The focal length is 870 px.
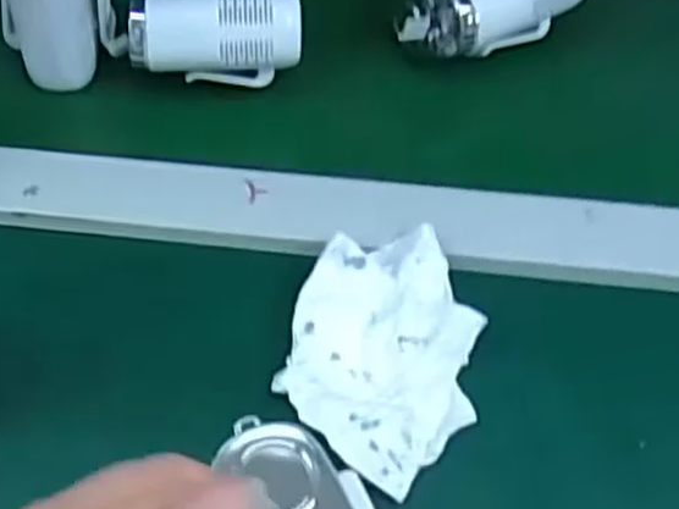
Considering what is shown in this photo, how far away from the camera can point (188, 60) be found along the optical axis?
420 mm

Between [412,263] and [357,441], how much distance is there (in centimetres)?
8.8

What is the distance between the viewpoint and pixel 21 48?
0.43 m

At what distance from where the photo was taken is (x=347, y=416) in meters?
0.35

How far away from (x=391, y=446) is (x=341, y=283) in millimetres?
74

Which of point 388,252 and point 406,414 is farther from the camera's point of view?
point 388,252

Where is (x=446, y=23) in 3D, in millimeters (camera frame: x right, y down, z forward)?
(52, -115, 444)

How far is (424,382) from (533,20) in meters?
0.21

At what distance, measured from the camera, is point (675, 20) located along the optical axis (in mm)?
513

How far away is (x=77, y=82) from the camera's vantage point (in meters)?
0.45

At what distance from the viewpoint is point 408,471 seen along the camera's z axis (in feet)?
1.12

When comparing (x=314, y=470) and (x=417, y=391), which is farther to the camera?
(x=417, y=391)

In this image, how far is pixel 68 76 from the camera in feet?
1.45

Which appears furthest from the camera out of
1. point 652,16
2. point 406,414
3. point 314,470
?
point 652,16

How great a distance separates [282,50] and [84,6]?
4.01 inches

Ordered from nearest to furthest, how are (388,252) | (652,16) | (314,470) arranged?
(314,470) → (388,252) → (652,16)

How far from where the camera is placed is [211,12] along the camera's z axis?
41.3 cm

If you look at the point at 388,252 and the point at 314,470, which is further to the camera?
the point at 388,252

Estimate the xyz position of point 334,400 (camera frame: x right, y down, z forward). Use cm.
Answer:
(-0.3, 5.9, 35.2)

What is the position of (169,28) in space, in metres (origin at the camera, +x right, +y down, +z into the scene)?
(-0.082, -0.108, 0.411)

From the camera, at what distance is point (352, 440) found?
1.123ft

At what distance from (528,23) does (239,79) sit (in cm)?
15.0
